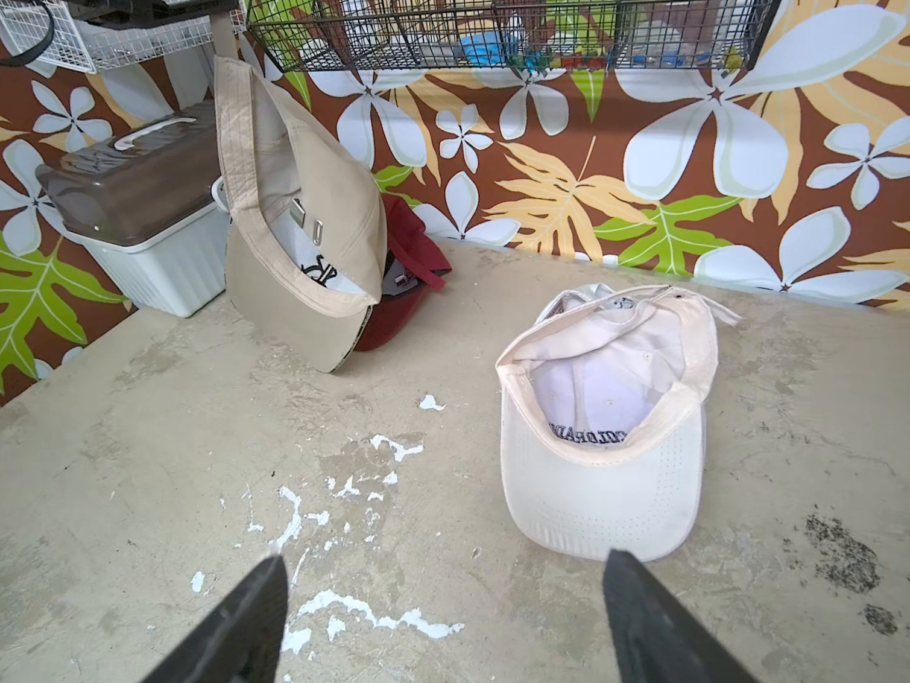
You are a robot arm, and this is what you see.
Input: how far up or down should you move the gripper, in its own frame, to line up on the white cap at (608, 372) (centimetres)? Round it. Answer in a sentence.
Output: The up/down move of the end effector in its own frame that lines it up with the white cap at (608, 372) is 14 centimetres down.
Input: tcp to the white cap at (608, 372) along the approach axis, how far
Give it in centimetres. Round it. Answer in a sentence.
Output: The forward distance from the fingertips along the gripper's pointing direction to the white cap at (608, 372) is 34 centimetres.
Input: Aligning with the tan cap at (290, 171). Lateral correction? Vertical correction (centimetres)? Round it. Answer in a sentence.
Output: To face the tan cap at (290, 171) head-on, the hand should translate 15 centimetres to the left and 5 centimetres up.
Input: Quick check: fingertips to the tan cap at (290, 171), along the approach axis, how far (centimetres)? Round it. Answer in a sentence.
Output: The forward offset of the tan cap at (290, 171) from the gripper's fingertips along the gripper's axis is 36 centimetres.
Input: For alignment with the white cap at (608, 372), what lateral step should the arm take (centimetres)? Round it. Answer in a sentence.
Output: I need to move sideways to line up with the white cap at (608, 372), and the move is 18 centimetres to the right.
